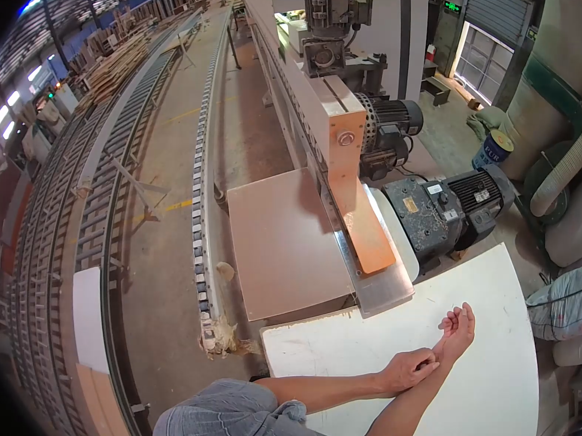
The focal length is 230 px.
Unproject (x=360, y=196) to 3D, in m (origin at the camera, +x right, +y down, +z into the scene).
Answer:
(0.176, -0.054, 0.562)

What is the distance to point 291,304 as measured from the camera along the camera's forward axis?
0.519 meters

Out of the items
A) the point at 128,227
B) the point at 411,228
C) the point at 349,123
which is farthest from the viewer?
the point at 128,227

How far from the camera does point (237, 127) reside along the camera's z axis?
92.36 inches

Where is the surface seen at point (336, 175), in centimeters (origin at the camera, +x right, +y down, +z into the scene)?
(11.0, -10.4, 54.9)

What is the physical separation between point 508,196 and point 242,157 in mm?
2036

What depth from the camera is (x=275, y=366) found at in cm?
45.7

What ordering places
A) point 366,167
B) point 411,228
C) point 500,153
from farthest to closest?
point 500,153 > point 366,167 > point 411,228

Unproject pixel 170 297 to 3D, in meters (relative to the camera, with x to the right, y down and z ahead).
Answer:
(-0.880, 0.574, 1.421)

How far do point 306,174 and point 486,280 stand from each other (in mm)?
626

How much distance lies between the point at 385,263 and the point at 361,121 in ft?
1.054

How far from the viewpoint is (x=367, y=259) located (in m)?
0.489

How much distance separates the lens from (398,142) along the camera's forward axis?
2.298 feet

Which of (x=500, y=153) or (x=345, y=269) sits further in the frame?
(x=500, y=153)

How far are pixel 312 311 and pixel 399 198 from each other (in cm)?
39.7

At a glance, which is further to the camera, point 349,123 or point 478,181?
point 478,181

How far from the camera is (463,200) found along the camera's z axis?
60.4 cm

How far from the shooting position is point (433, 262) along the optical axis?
2.520 ft

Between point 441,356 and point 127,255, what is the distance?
2.414 meters

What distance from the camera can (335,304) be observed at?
19.52 inches

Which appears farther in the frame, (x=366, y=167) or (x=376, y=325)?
(x=366, y=167)

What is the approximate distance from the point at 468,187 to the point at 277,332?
0.757 m

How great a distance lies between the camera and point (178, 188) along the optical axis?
2222mm
